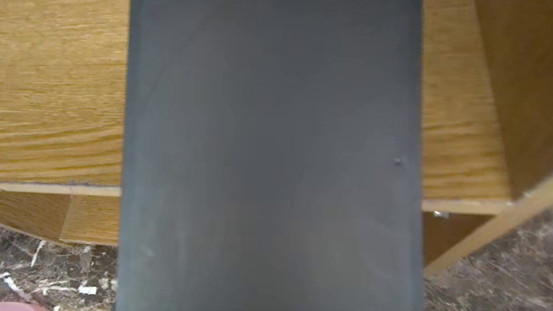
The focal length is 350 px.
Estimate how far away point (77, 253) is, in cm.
33.2
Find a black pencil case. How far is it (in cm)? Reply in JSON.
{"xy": [271, 79], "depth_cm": 8.0}
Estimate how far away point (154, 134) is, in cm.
8.1
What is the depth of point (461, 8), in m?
0.152
